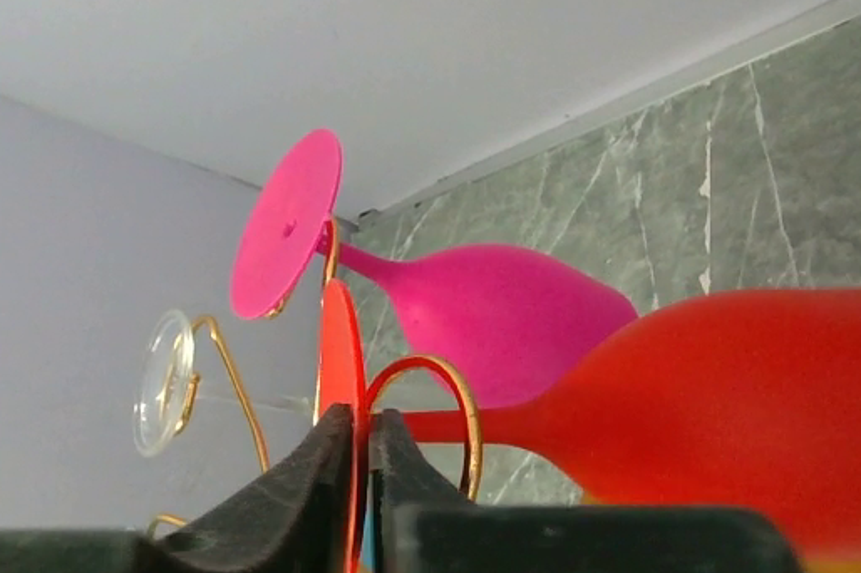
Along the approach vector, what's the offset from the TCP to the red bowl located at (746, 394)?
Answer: Close to 0.013 metres.
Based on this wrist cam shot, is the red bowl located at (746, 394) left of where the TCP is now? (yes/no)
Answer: no
